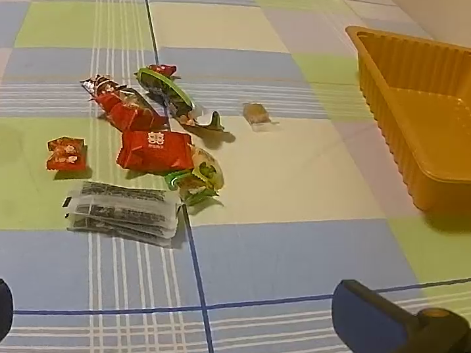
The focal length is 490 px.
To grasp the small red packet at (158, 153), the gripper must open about 3.6 cm.
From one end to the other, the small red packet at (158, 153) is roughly 6.1 cm.
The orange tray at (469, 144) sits 49.3 cm from the camera.
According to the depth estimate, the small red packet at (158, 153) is 41.2 cm from the camera.
